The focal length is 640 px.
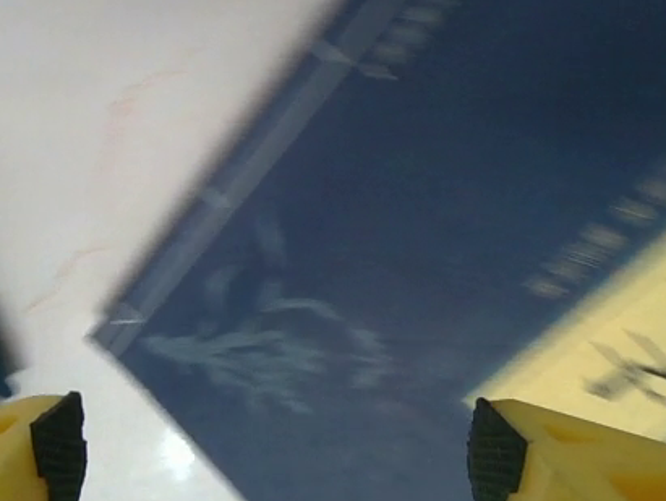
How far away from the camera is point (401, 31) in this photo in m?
0.140

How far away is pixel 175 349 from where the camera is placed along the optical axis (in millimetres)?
188

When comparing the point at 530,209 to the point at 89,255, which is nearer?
the point at 530,209

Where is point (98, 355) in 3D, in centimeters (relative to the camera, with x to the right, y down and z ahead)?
(-7.9, 3.5, 20.9)

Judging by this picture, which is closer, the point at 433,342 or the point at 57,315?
the point at 433,342

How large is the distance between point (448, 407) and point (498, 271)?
0.037 m

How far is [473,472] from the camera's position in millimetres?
100

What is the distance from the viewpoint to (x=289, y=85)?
0.158 m

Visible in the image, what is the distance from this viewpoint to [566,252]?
14.2 centimetres

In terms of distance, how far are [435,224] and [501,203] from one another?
0.015 m

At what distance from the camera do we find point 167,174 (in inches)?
7.03

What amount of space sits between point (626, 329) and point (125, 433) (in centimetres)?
16.1

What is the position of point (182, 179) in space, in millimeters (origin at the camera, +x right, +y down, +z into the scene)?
(-43, -20, 178)

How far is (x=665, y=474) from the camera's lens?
0.251 feet

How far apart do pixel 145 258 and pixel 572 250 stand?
0.118 metres

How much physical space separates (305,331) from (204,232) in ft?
0.127

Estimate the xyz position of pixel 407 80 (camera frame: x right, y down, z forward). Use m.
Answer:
(0.017, -0.038, 0.143)

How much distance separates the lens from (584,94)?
134mm

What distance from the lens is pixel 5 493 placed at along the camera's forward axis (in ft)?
0.227

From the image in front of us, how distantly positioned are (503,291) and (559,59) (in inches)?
2.03

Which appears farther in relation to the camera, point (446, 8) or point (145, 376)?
point (145, 376)
